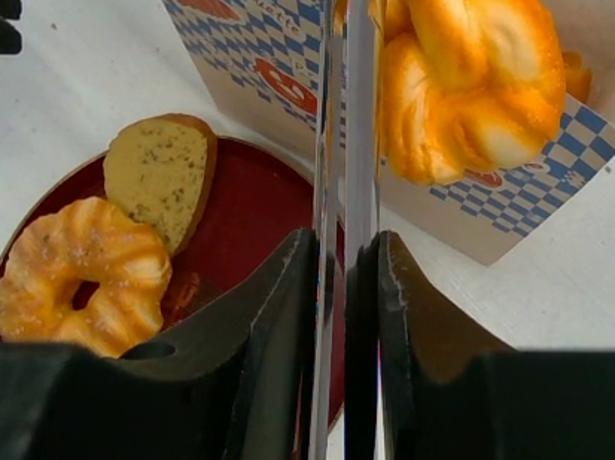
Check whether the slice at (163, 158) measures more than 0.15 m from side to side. no
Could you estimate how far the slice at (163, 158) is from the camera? ~0.469 m
